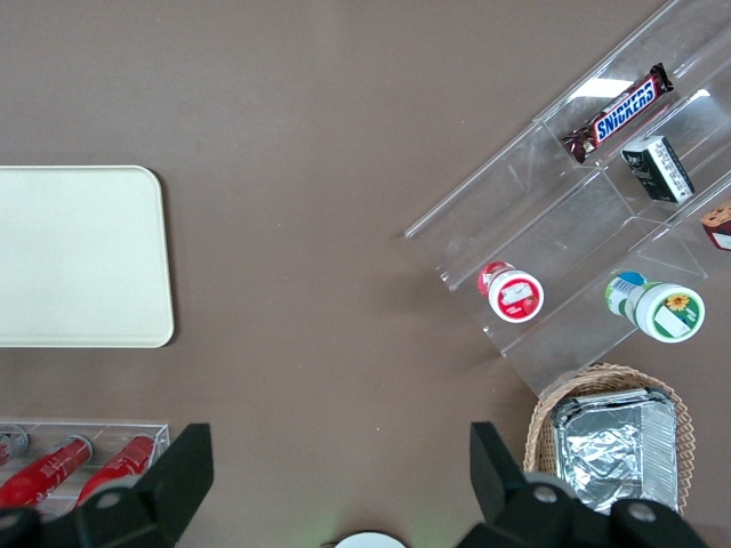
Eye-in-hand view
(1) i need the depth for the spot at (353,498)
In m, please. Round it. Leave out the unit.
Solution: 0.68
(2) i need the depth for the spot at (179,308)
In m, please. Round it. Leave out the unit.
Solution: 0.63
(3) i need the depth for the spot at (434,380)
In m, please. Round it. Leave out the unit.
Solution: 0.64
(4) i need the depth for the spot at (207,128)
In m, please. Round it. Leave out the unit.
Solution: 0.58
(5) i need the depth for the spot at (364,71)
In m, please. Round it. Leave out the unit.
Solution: 0.56
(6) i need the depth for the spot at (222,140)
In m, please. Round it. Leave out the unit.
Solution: 0.58
